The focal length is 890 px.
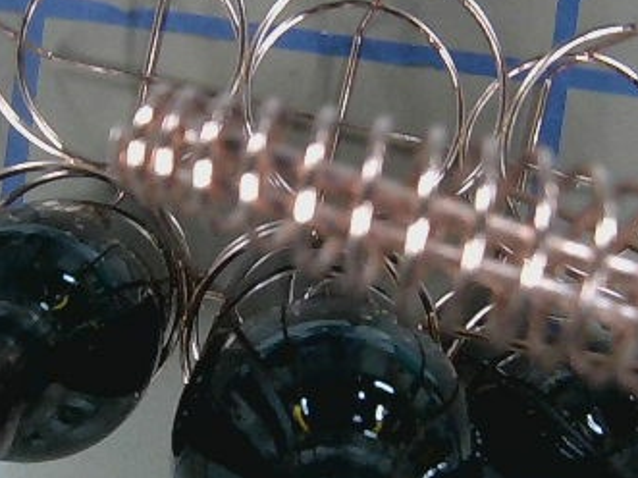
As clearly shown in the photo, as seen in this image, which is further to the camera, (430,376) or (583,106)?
(583,106)

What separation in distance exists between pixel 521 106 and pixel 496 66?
0.021m

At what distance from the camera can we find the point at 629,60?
0.414 m

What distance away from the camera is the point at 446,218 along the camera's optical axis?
7.02 inches

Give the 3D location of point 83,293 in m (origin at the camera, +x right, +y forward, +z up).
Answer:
(-0.060, 0.226, -0.014)

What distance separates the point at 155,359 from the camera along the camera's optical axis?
0.807 ft

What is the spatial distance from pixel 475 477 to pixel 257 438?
4.9 cm

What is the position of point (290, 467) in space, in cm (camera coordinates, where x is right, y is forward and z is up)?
(-0.5, 16.7, -4.3)

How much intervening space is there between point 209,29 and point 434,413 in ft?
0.861

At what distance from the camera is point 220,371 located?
19.1cm

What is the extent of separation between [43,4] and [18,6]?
0.036ft

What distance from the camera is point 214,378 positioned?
191 mm

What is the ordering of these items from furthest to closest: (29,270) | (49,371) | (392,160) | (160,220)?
1. (392,160)
2. (160,220)
3. (29,270)
4. (49,371)

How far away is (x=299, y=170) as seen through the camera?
0.593 feet

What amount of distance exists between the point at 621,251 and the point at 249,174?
7.9cm

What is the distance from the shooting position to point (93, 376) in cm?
22.3

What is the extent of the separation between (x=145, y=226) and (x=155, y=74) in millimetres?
108

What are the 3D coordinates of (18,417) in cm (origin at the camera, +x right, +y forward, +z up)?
(-6.0, 17.5, -3.6)

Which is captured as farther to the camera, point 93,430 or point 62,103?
point 62,103

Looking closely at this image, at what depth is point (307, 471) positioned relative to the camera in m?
0.163

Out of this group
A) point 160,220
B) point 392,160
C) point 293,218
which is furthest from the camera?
point 392,160

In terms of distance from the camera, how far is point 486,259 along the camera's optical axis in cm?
17.8

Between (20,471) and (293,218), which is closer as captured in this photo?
(293,218)
